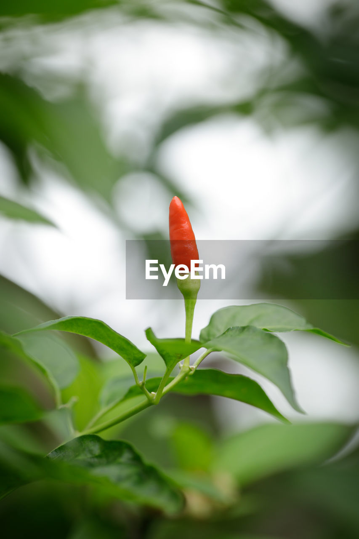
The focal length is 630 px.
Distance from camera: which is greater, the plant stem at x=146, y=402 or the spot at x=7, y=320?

The spot at x=7, y=320

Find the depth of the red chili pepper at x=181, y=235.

20.1 cm

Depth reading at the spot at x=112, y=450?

19.3 cm

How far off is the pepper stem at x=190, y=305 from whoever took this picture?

20.8 cm

